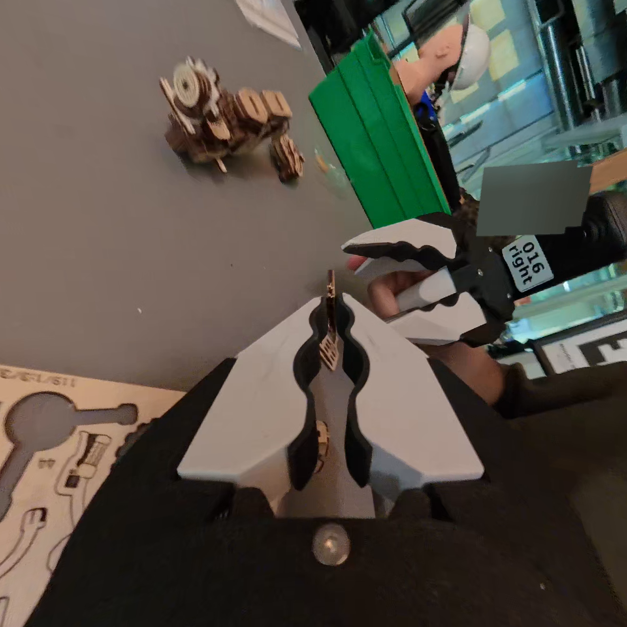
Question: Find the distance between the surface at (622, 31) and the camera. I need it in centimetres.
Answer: around 338.6 centimetres

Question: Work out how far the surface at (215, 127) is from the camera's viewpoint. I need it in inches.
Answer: around 7.0 inches

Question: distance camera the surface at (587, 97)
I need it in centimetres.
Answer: around 408.4 centimetres

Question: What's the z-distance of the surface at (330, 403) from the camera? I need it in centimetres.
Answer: around 22.2 centimetres

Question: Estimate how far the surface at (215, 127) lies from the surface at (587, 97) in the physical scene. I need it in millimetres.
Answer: around 6052 millimetres

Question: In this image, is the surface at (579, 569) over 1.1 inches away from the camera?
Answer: yep

